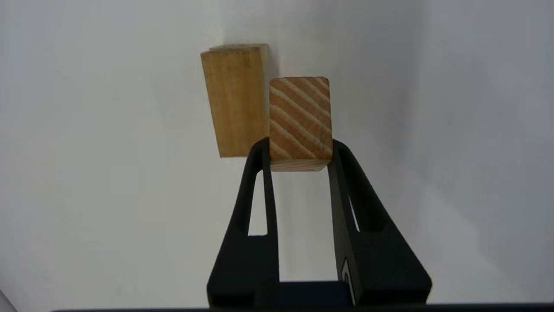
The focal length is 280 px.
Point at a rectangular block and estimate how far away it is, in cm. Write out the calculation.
Pixel: (301, 138)
Opposite edges: (300, 77), (300, 170)
Apparent span = 170 − 77 = 93 px
Real span ≈ 3.8 cm
Distance from the camera = focal length × real span / apparent span = 280 × 3.8 / 93 = 11.4 cm
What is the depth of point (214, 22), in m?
0.172
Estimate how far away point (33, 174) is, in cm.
24.1
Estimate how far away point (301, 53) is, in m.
0.175
